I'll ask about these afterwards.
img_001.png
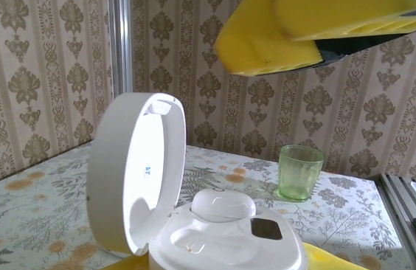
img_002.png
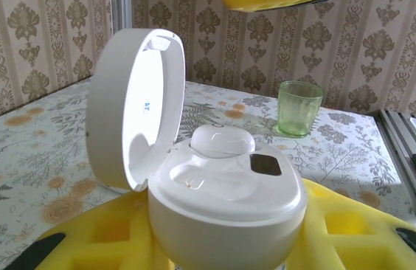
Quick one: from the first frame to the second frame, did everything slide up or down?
up
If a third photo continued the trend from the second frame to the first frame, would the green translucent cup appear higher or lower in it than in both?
lower
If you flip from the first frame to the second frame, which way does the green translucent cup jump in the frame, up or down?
up
